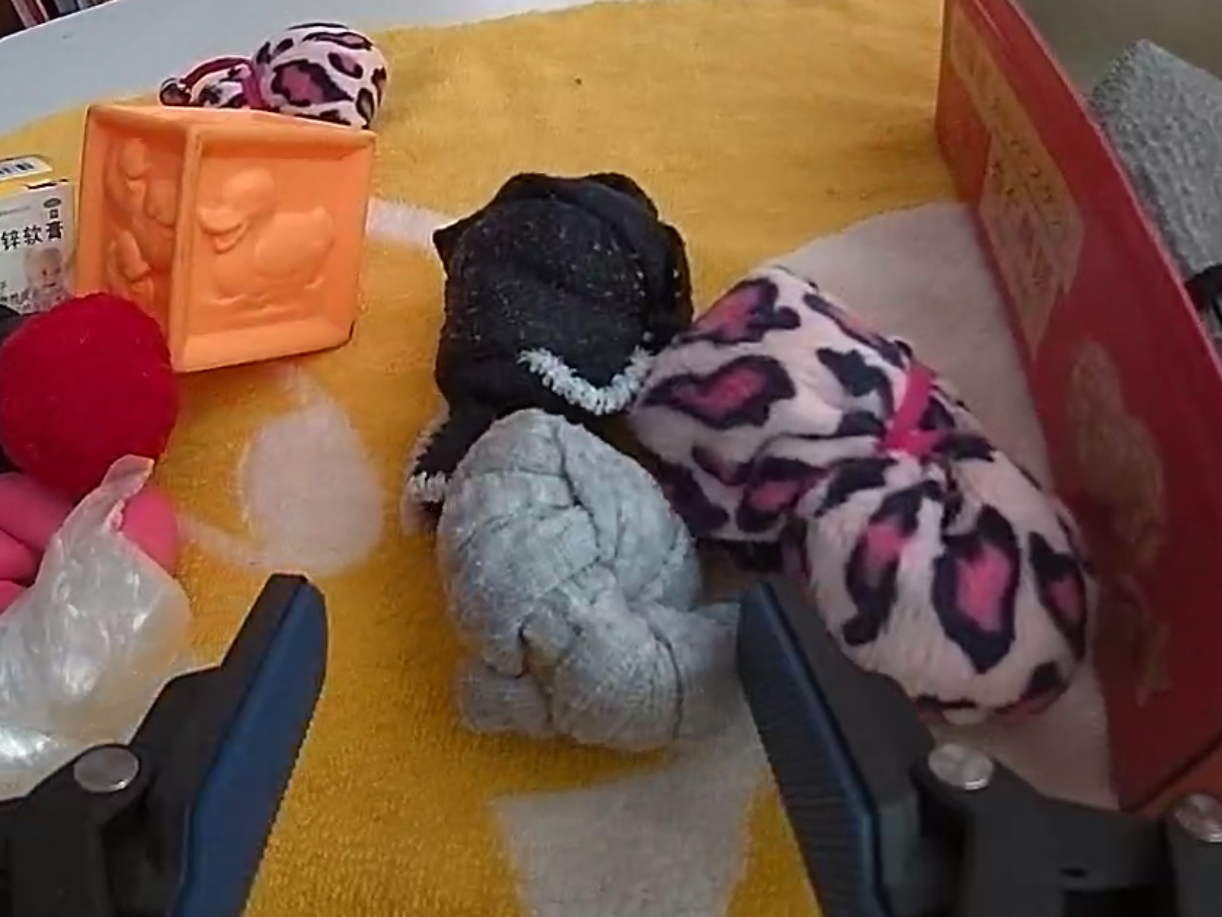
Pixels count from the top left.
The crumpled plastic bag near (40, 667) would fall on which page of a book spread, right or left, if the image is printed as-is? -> left
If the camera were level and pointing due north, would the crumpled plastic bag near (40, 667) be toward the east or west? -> west
